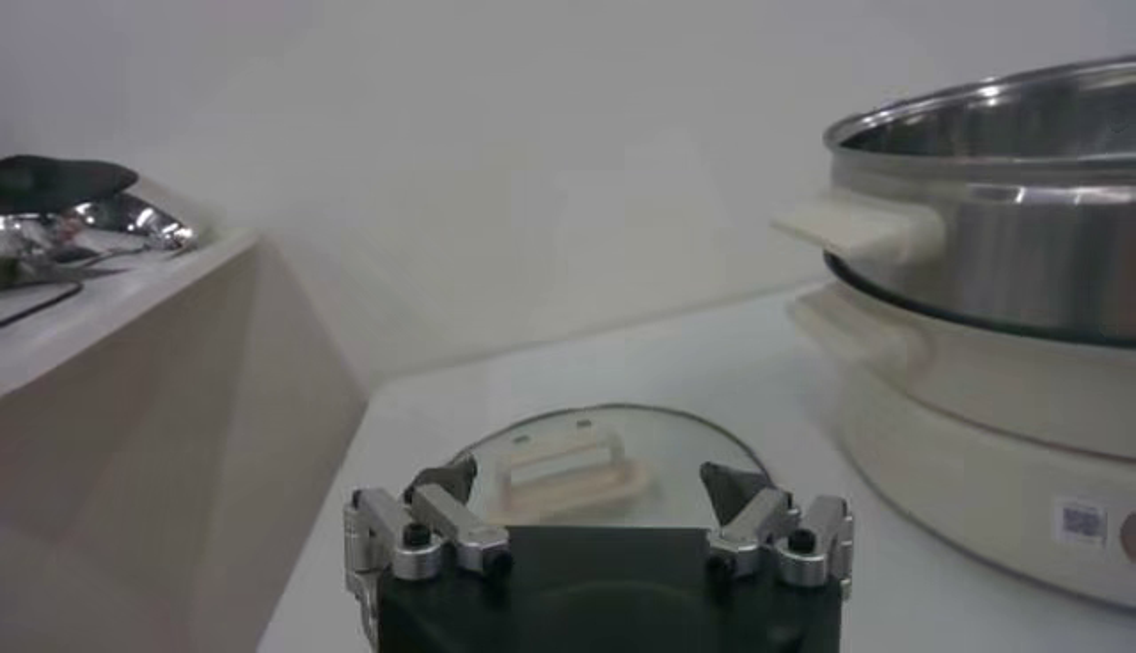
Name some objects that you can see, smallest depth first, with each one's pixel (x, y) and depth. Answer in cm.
1. stainless steel steamer pot: [1005, 204]; 22.9 cm
2. white electric cooker: [1019, 453]; 27.0 cm
3. glass pot lid: [634, 465]; 39.9 cm
4. black plastic utensil: [29, 183]; 51.2 cm

